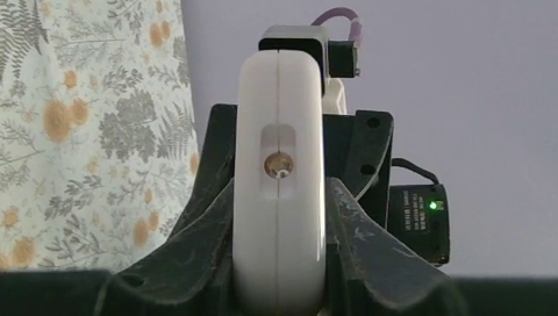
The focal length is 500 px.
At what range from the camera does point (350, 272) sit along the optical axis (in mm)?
84

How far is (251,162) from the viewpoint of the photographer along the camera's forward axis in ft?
0.327

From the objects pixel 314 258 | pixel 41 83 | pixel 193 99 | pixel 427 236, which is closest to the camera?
pixel 314 258

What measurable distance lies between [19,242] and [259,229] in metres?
0.467

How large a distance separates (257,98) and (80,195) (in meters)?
0.534

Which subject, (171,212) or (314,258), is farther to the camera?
(171,212)

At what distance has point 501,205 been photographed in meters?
0.842

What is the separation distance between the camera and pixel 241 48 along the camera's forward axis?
0.898m

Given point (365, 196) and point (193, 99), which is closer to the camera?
point (365, 196)

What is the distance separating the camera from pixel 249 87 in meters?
0.104

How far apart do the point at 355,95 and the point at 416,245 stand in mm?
560

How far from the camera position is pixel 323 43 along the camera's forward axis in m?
0.300

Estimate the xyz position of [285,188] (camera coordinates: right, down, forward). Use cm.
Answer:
(0.1, 0.6, 9.8)

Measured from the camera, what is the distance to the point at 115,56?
0.666 meters

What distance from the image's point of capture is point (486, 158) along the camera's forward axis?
0.834m

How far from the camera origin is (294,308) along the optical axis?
97 millimetres

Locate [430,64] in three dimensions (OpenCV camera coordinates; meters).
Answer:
(0.257, -0.158, 0.827)

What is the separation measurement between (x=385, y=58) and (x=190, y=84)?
34.7 cm

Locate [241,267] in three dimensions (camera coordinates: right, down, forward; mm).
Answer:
(-7, 21, 97)

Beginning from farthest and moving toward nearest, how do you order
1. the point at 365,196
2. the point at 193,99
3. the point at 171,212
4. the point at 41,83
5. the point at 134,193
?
the point at 193,99
the point at 171,212
the point at 134,193
the point at 41,83
the point at 365,196

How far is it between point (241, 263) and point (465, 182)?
820mm

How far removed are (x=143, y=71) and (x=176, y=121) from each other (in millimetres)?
124
